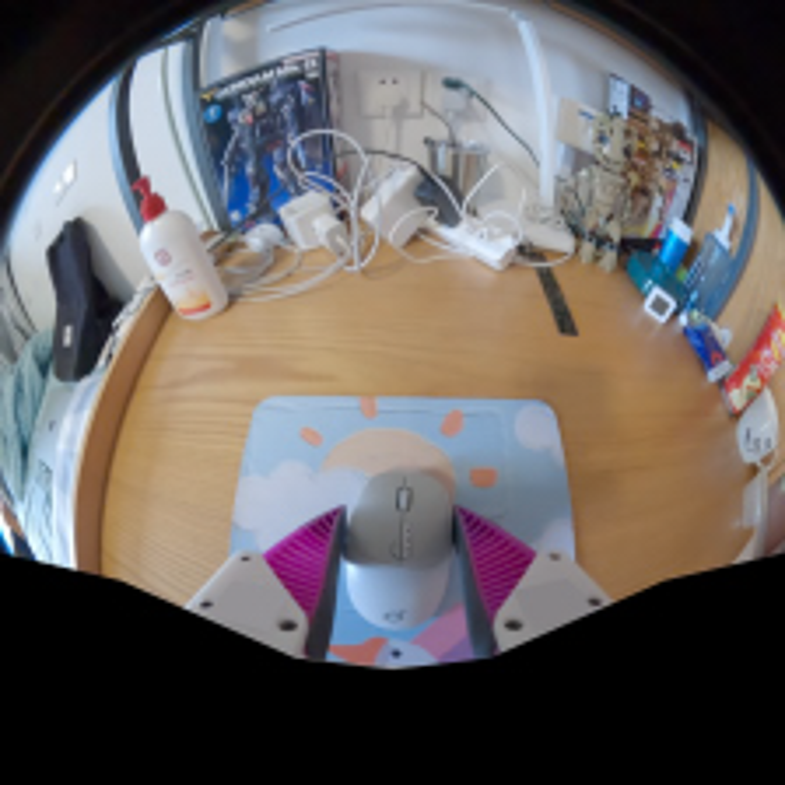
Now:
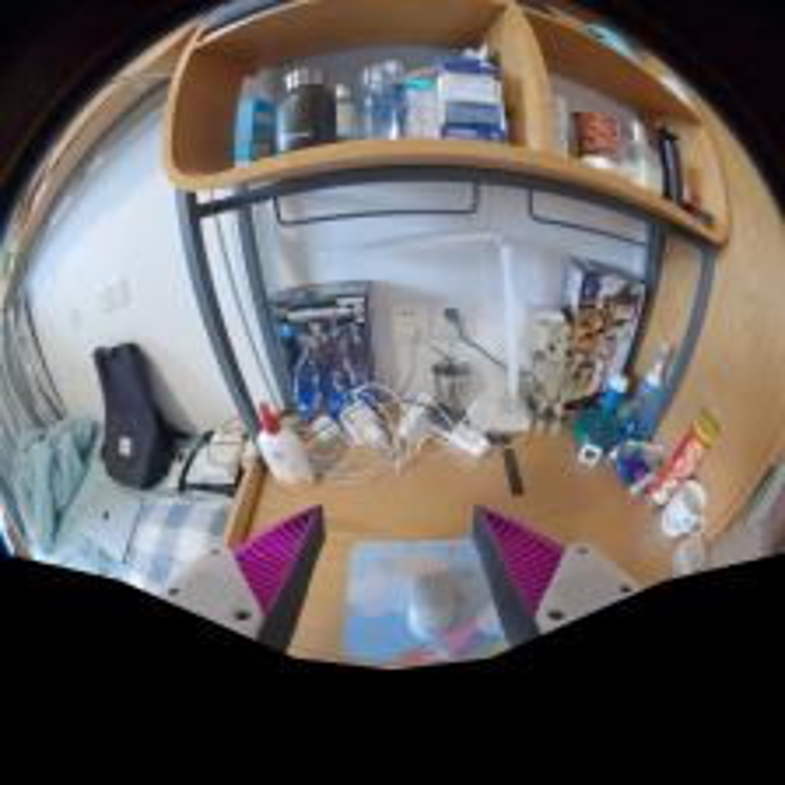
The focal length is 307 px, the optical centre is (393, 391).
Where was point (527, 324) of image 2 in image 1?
[564, 114]
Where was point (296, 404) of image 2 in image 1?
[227, 214]
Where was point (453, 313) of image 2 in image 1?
[457, 83]
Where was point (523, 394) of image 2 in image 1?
[561, 207]
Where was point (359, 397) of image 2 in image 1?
[311, 184]
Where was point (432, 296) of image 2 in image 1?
[425, 65]
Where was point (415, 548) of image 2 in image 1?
[376, 412]
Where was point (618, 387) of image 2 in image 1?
[682, 235]
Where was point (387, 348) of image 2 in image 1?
[358, 127]
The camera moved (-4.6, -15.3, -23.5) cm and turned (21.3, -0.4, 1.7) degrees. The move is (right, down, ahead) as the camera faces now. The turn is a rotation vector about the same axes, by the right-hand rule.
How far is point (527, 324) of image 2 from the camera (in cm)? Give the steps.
Match in image 1: (564, 114)
Lens distortion: too large to triangulate
Estimated depth ≈ 58.0 cm
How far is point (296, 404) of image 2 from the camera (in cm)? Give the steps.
Match in image 1: (227, 214)
Lens distortion: too large to triangulate
Estimated depth ≈ 70.0 cm
